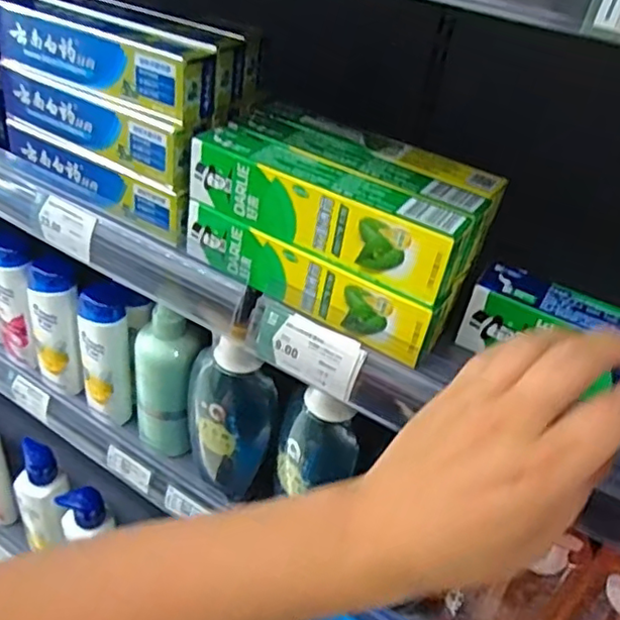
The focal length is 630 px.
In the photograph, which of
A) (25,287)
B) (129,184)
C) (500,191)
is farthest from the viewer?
(25,287)

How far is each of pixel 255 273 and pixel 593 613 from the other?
34.1 centimetres

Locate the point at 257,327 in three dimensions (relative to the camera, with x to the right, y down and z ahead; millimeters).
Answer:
(-36, 12, 431)

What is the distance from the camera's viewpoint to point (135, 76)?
1.334 ft

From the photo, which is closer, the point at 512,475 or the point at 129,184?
the point at 512,475

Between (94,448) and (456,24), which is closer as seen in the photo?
(456,24)

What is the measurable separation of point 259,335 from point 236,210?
87 mm

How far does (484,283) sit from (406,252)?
6.1 centimetres

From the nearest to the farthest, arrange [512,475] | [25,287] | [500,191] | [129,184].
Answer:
[512,475], [500,191], [129,184], [25,287]

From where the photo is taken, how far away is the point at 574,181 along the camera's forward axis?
0.589 meters

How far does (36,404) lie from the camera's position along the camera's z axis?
2.285ft

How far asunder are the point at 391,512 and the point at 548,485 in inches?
2.55

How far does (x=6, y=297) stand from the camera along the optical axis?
2.124ft

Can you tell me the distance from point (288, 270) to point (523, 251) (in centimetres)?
30.8

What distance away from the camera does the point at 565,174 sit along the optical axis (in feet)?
1.930

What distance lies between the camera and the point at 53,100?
453mm

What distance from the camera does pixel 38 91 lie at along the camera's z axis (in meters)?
0.454

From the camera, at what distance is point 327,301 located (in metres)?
0.406

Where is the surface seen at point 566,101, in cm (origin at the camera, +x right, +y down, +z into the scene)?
(22.9, -18.7, 56.5)

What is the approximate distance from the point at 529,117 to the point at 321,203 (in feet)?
0.982

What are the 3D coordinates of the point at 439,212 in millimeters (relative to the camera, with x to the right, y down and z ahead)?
(76, -57, 369)

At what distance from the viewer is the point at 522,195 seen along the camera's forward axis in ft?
1.990

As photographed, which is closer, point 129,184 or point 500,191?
point 500,191
